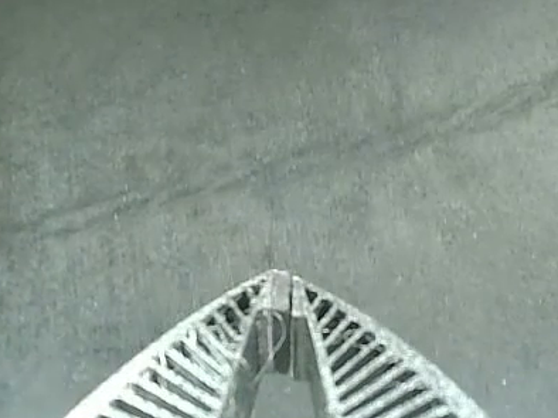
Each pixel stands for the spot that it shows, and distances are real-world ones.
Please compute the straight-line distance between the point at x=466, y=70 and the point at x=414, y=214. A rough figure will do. Estimated: 0.06 metres.
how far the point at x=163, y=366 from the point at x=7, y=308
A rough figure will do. 0.13 metres
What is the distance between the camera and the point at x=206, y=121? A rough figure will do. It's 0.24 metres away.
